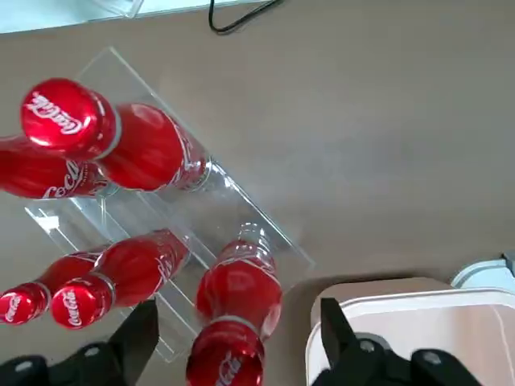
[INFO] the Coca-Cola bottle near (233, 322) separation from fingertips: 0.04 metres
